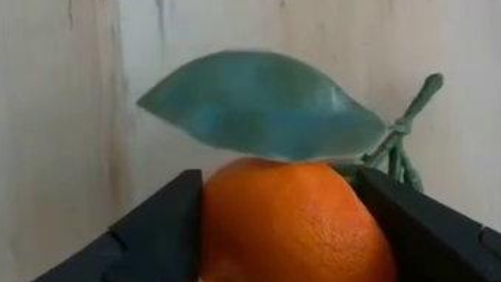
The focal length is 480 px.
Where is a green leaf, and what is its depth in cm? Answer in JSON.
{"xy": [256, 103], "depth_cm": 10.0}
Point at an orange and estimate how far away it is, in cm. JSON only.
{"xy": [294, 263], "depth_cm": 8.0}
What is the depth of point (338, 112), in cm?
10.2
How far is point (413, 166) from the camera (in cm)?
13.1
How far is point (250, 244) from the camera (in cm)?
8.4
